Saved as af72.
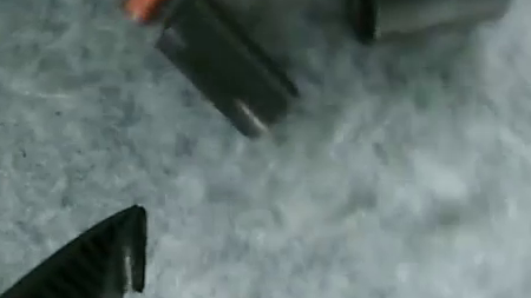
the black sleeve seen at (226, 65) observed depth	0.125 m.
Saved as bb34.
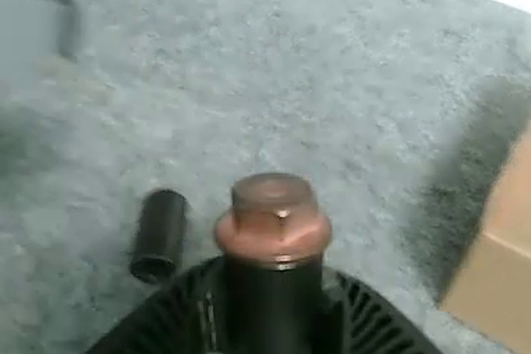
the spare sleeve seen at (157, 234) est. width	0.017 m.
